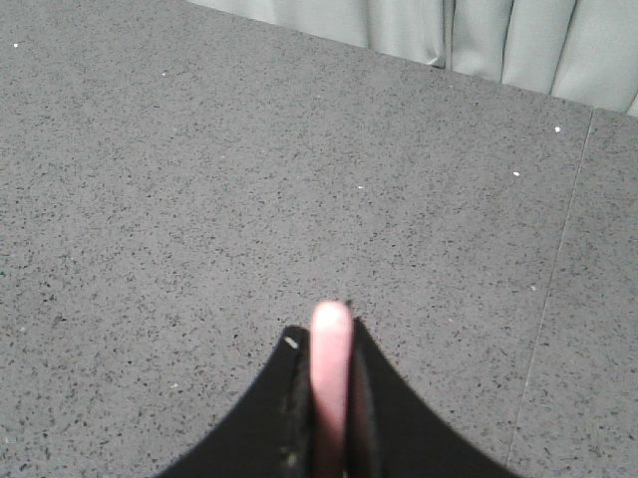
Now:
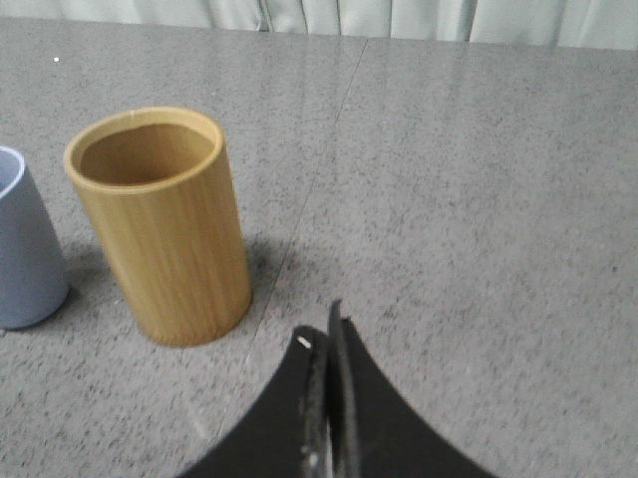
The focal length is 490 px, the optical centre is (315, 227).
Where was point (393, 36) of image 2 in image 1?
[630, 113]
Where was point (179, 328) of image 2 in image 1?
out of view
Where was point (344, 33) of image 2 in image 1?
[557, 94]
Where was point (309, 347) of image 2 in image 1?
on the gripper
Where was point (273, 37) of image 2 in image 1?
[453, 79]
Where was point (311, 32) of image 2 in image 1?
[507, 82]
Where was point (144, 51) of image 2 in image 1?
[274, 78]
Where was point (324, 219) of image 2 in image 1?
out of view
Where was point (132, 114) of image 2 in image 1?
out of view
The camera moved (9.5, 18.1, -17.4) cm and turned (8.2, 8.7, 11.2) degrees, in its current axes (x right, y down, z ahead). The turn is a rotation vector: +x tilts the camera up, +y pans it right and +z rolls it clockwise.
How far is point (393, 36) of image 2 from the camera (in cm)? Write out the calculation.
In image 1: (630, 113)
Lens distortion: small
With the camera's turn undone = (630, 113) rotated by (-8.2, -8.7, -11.2) degrees = (509, 145)
Disparity in x = 509 - 393 = 116 px
Pixels from centre = 509 - 315 = 194 px
Depth = (focal length * move right - pixels from centre * move ahead) / disparity = (490 * 9.5 - 194 * (-17.4)) / 116 = (4655 - (-3375.6)) / 116 = 8030.6 / 116 = 69.2 cm
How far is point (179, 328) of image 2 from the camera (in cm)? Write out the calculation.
In image 1: out of view, so can't triangulate
Depth by eye ~ 30.2 cm
